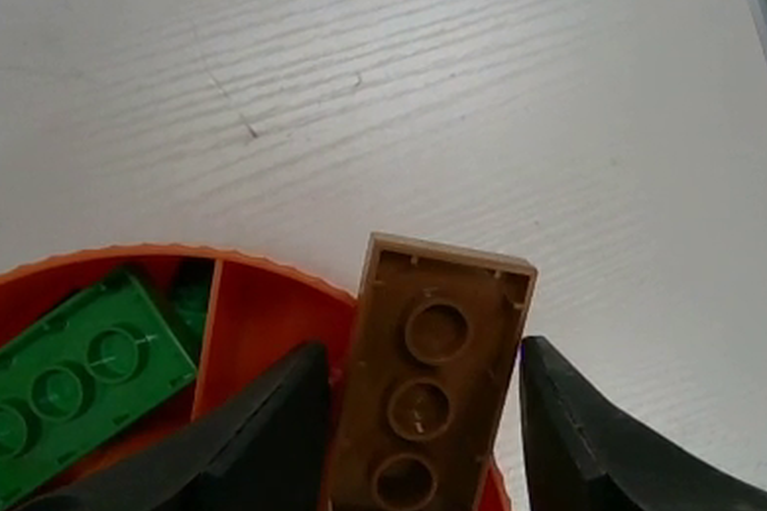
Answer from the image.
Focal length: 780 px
- Which direction would be a mistaken instruction for sliding from the brown lego at <439, 323> over to the lime green lego at <113, 352> in this image, right or left?
= right
- If I put my fingers on the right side of the brown lego at <439, 323>, from the camera's view, are they between the brown lego at <439, 323> and the lime green lego at <113, 352>?
= no
